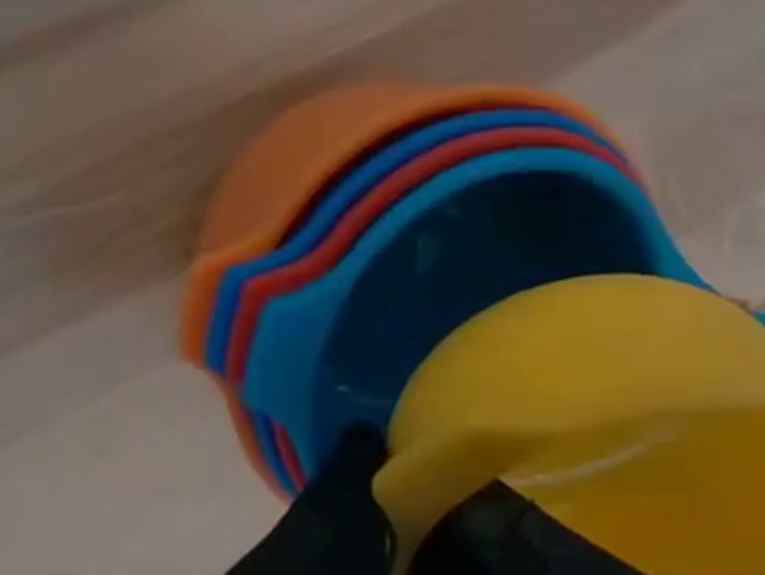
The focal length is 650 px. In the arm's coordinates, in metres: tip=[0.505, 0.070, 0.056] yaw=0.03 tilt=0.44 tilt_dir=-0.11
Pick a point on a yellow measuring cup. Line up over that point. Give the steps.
Yellow measuring cup: pixel (609, 395)
Spot straight below the gripper: (279, 334)
Gap right in the image ≈ 0.017 m
Gap up in the image ≈ 0.021 m (as if seen from straight overhead; perspective puts the point's pixel below the landing spot)
Image right, in the arm's axes = (cos(yaw), sin(yaw)) = (cos(0.03), sin(0.03)) = (1.000, 0.030)
Image up, in the arm's axes = (-sin(yaw), cos(yaw)) = (-0.030, 1.000)
Move = gap right × image right + gap up × image up = 0.017 × (1.000, 0.030) + 0.021 × (-0.030, 1.000) = (0.016, 0.022) m
Goal = tip + move = (0.505, 0.070) + (0.016, 0.022) = (0.521, 0.092) m
Distance to move = √(0.016² + 0.022²) = 0.027 m
Lined up before moving (within 0.02 m)? 0.027 ≥ 0.02, so no
